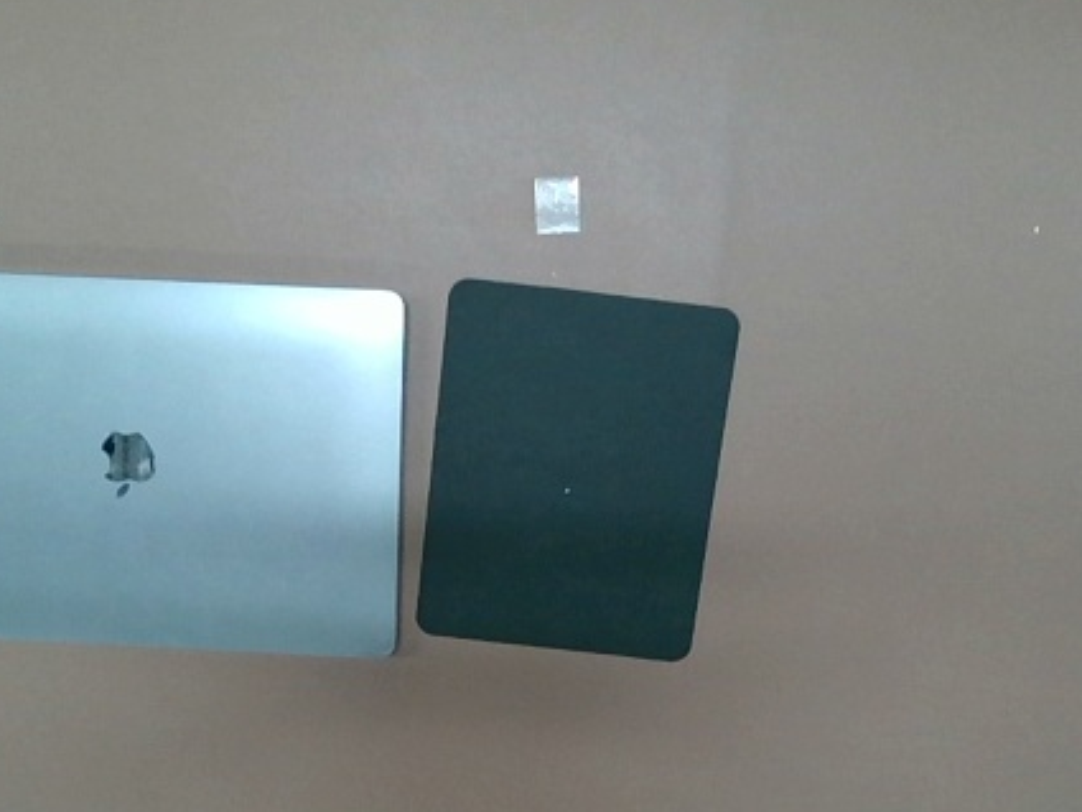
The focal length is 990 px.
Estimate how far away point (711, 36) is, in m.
0.52
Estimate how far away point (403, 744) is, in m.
0.59
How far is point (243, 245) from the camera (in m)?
0.54
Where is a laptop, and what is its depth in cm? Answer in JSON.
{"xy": [156, 464], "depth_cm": 55.5}
